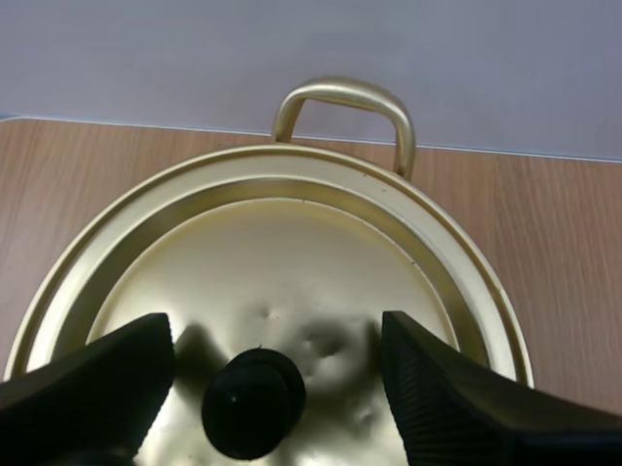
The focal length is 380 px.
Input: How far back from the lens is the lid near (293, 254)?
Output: 5.3 inches
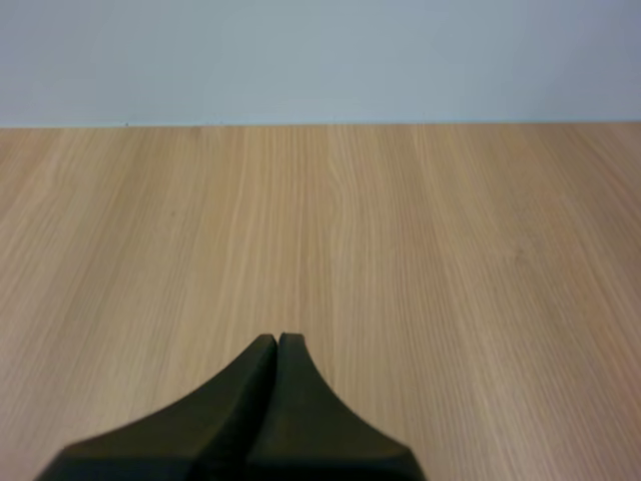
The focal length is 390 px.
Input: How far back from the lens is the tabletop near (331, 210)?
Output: 12.6 inches
